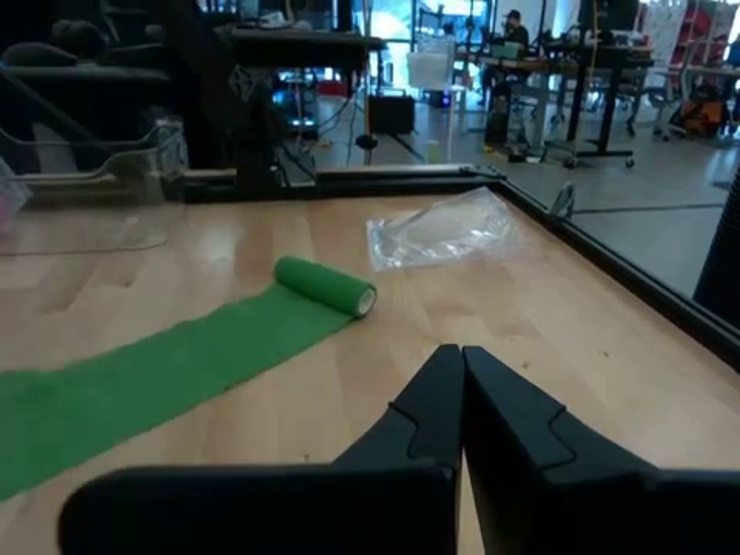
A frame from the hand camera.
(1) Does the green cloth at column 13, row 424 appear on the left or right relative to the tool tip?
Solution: The answer is left.
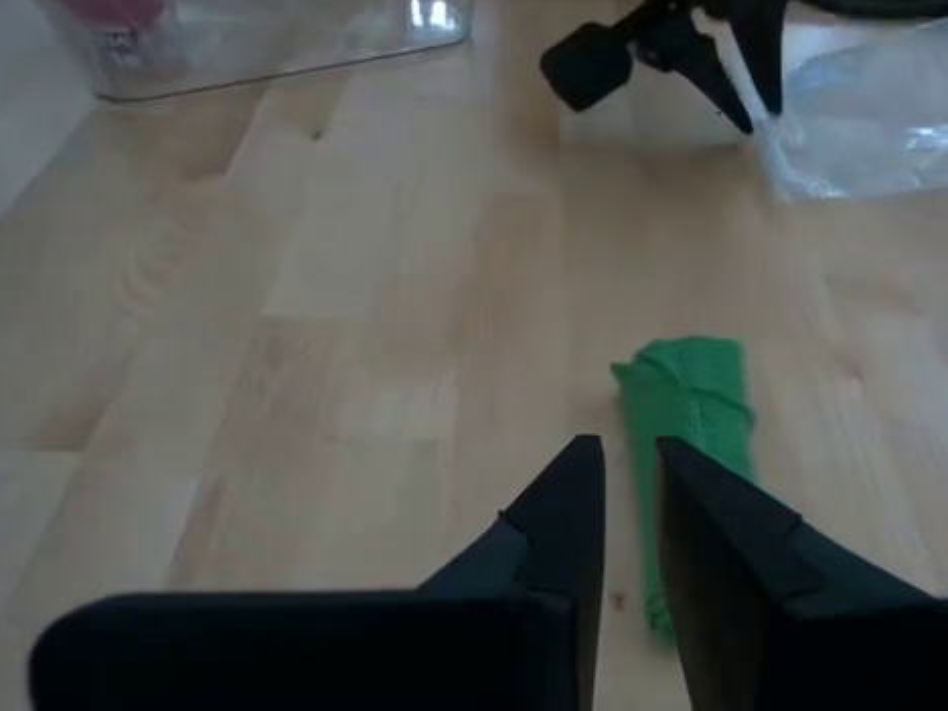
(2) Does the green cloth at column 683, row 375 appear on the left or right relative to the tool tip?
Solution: The answer is right.
